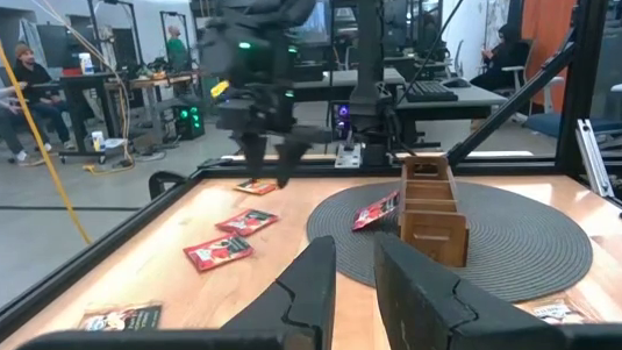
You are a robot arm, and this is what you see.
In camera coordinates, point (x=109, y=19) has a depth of 13.4 feet.
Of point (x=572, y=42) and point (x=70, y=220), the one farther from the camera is point (x=70, y=220).
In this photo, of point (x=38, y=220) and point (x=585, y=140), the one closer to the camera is point (x=585, y=140).
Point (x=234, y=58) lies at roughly 1.4 feet from the camera.
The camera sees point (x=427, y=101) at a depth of 3.9 feet.
